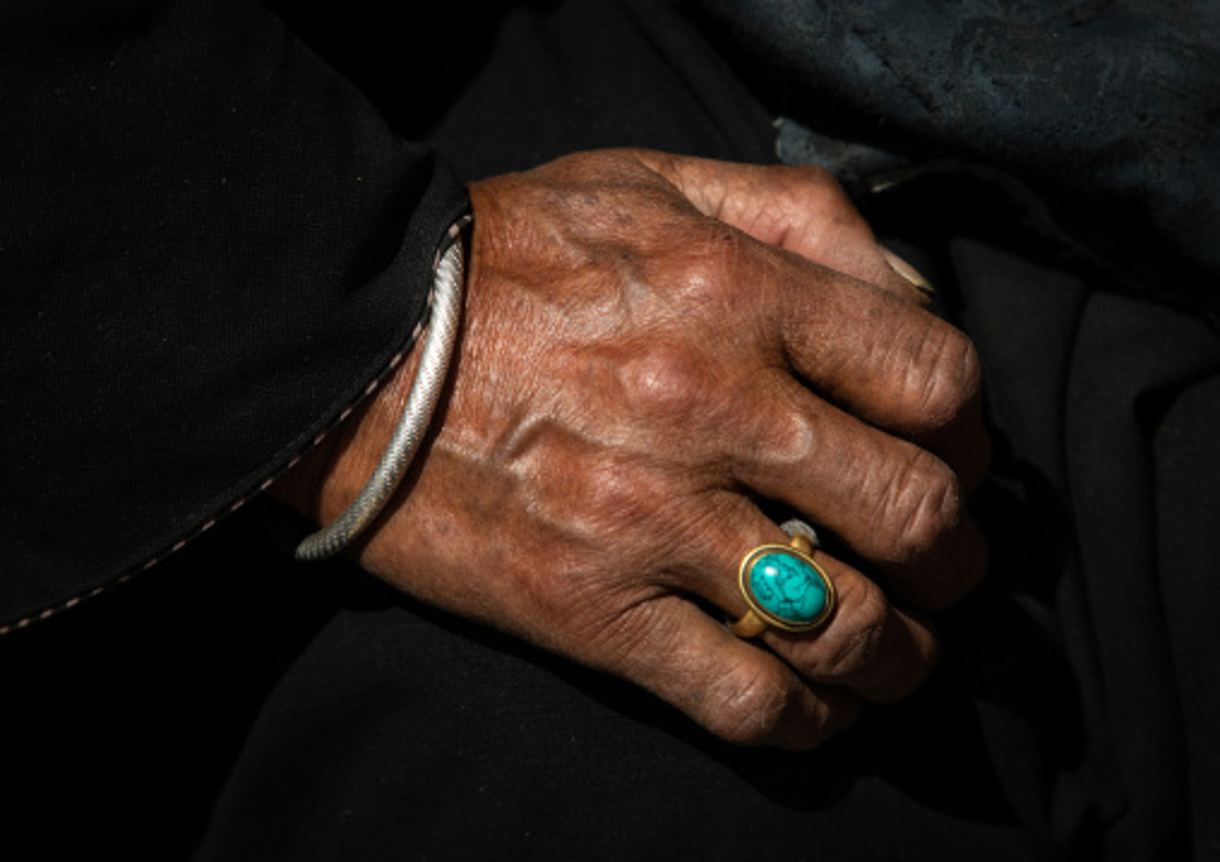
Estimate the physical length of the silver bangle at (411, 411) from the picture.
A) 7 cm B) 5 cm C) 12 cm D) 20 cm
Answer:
A) 7 cm
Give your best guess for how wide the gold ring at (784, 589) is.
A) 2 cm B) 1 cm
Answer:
A) 2 cm
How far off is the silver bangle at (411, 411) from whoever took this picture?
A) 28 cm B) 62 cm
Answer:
A) 28 cm
